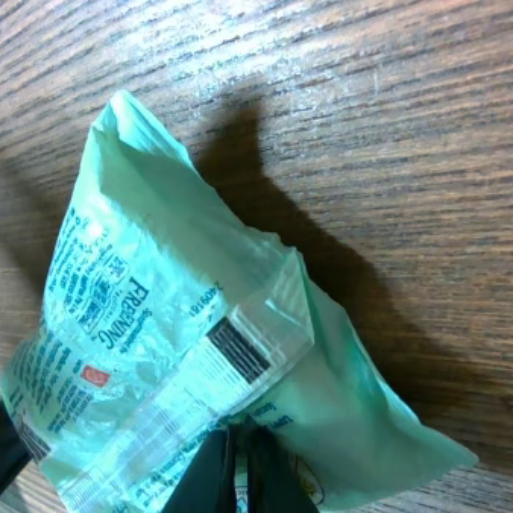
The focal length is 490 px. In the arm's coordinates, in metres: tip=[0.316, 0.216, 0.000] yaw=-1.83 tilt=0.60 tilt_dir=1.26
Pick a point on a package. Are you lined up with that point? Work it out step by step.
Package: pixel (195, 339)
Going straight down, the gripper lands at: (283, 408)
Gap right in the picture ≈ -0.006 m
Gap up in the picture ≈ 0.024 m
Picture right, in the arm's axes = (cos(yaw), sin(yaw)) = (cos(-1.83), sin(-1.83)) = (-0.256, -0.967)
Picture up, in the arm's axes = (-sin(yaw), cos(yaw)) = (0.967, -0.256)
Move = gap right × picture right + gap up × picture up = -0.006 × (-0.256, -0.967) + 0.024 × (0.967, -0.256) = (0.025, 0.000) m
Goal = tip + move = (0.316, 0.216) + (0.025, 0.000) = (0.341, 0.216) m
Distance to move = √(0.025² + 0.000²) = 0.025 m
Lined up (within 0.02 m)? 0.025 ≥ 0.02, so no
